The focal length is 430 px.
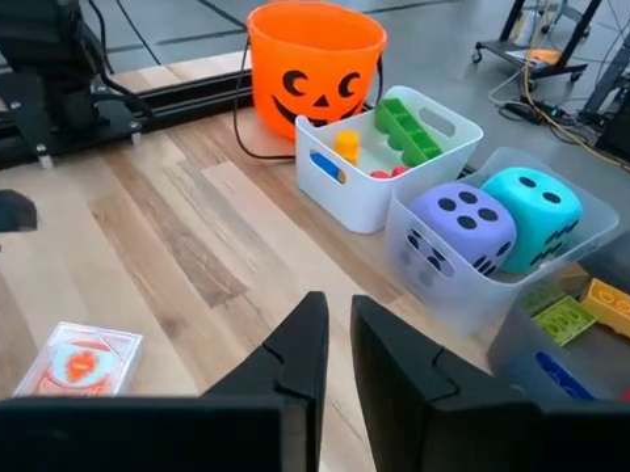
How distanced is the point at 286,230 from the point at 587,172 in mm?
2462

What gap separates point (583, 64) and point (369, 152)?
334.9 centimetres

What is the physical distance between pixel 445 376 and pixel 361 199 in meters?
0.373

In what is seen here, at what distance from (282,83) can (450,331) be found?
0.336 metres

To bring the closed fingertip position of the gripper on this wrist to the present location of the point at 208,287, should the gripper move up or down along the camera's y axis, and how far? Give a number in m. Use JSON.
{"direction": "down", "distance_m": 0.028}

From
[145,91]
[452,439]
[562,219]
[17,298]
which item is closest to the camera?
[452,439]

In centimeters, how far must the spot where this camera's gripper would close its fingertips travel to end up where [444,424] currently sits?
5.6

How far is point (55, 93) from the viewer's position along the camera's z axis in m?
0.456

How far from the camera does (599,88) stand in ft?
8.800

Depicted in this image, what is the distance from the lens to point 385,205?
1.420 feet

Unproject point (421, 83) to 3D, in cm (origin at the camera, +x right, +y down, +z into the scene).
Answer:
(73.3, -105.2, 296.2)

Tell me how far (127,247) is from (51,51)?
0.207m

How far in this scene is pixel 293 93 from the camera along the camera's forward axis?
0.514 metres

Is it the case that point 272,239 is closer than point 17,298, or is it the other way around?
point 17,298

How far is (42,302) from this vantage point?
13.86 inches

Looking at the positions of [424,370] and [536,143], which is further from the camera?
[536,143]

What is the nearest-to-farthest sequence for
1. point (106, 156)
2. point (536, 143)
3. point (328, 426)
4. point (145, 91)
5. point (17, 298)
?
point (328, 426) < point (17, 298) < point (106, 156) < point (145, 91) < point (536, 143)

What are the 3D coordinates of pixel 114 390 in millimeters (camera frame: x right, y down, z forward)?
(-139, 107, 289)

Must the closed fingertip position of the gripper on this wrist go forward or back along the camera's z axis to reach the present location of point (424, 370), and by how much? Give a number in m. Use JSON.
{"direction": "back", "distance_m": 0.042}

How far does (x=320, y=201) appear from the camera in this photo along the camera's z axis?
1.599 feet

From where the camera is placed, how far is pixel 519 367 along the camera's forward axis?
33.4 centimetres

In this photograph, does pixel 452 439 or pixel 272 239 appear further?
pixel 272 239

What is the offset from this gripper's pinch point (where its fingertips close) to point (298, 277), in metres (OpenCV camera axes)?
(-0.023, 0.021, 0.303)

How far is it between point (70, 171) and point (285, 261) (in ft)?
0.901

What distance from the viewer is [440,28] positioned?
384.2cm

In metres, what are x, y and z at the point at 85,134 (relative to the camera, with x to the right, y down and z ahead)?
(-0.270, -0.120, 0.491)

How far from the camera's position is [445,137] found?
0.535m
